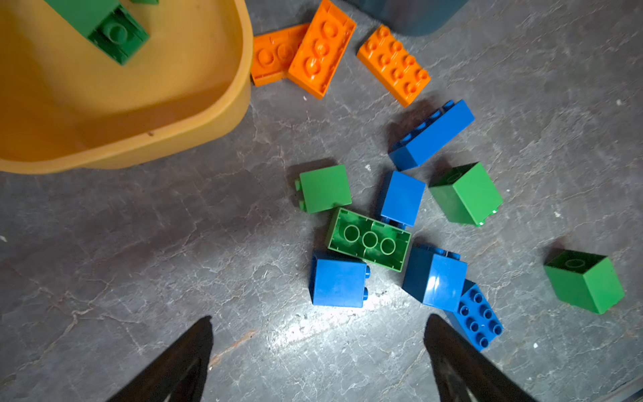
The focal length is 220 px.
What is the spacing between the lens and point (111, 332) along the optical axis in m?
0.17

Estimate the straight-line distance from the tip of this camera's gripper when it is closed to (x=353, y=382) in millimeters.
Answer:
150

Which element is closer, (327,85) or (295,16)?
(327,85)

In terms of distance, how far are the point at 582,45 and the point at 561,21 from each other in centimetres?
3.4

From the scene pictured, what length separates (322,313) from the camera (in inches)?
7.77

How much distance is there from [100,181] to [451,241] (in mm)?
304

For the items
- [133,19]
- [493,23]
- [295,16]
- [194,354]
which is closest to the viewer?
[194,354]

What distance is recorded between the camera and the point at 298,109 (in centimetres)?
19.8

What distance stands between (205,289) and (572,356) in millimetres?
365

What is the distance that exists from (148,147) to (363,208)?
0.16 meters

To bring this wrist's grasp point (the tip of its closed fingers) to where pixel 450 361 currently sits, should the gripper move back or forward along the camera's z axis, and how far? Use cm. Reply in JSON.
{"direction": "back", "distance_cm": 1.7}

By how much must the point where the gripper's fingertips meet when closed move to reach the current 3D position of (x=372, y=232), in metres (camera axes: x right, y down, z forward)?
(0.044, -0.026, 0.089)

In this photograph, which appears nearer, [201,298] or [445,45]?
[201,298]

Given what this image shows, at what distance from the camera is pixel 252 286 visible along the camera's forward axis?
19.0 centimetres

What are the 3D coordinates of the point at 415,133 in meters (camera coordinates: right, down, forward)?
(0.082, -0.052, 0.193)

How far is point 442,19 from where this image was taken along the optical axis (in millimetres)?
186

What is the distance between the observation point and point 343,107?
0.20 meters

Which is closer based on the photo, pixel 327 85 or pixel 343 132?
pixel 327 85

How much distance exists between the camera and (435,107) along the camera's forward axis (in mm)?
217

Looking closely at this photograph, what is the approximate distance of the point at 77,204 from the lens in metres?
0.17

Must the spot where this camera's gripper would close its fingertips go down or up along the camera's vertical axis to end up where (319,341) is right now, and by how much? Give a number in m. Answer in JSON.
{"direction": "down", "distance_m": 0.065}

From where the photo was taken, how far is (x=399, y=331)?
207mm

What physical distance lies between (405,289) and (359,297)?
58 mm

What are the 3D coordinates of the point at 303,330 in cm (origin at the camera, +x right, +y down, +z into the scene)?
(-1.3, 10.5, 19.5)

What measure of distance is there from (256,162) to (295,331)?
0.14m

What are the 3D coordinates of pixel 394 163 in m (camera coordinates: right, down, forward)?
(0.069, -0.031, 0.208)

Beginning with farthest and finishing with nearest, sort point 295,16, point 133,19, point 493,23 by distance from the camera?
1. point 493,23
2. point 295,16
3. point 133,19
